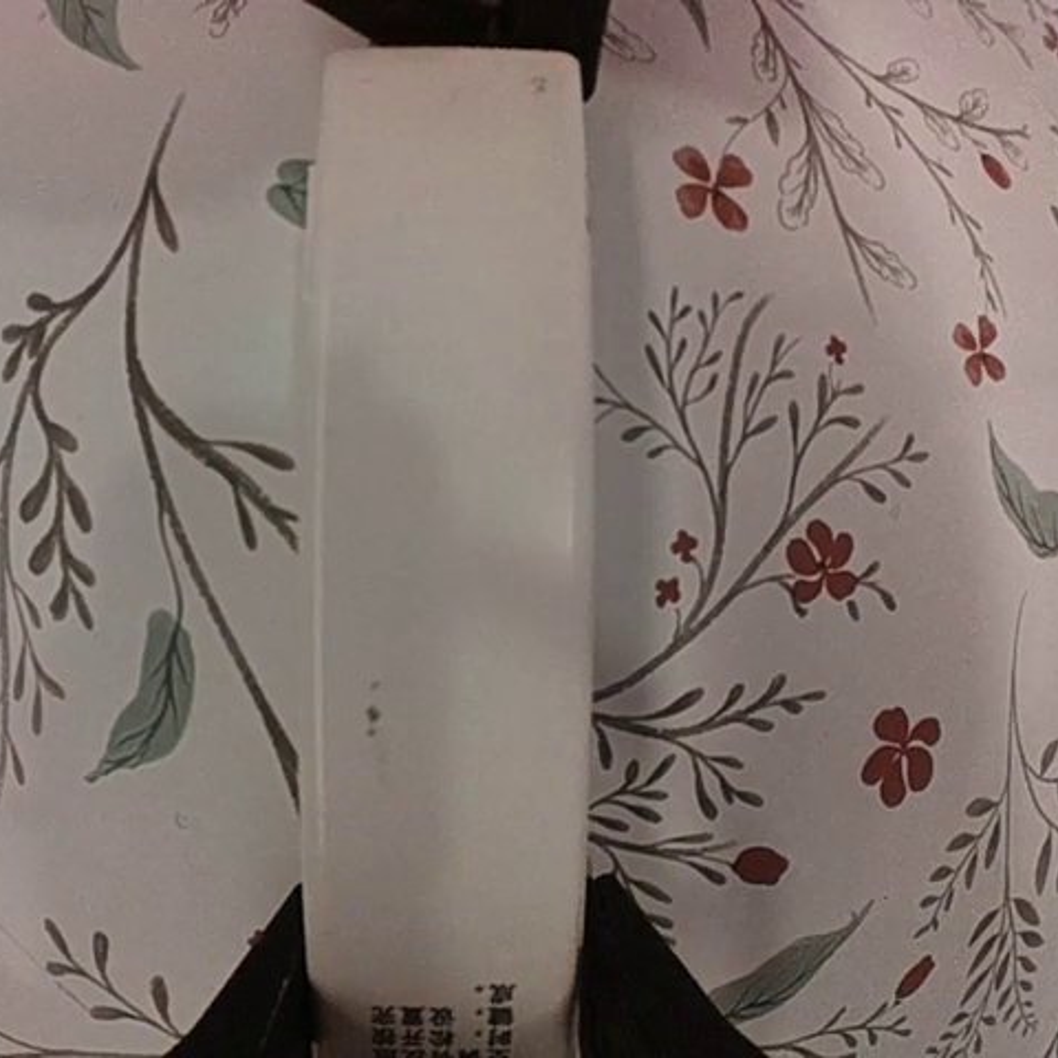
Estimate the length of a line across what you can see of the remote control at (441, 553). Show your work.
Actual size ≈ 2.6 cm
Edge pixels: (313, 551), (590, 556)
Size in the image = √((590 − 313)² + (556 − 551)²) = 277 px
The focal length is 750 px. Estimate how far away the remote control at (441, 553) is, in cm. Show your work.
Distance = focal length × actual size ÷ size in the image = 750 × 2.6 ÷ 277 = 7.0 cm
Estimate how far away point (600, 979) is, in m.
0.070
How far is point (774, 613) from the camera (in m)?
0.100
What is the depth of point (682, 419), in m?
0.099
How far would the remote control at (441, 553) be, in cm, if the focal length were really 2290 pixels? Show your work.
Distance = focal length × actual size ÷ size in the image = 2290 × 2.6 ÷ 277 = 21.5 cm
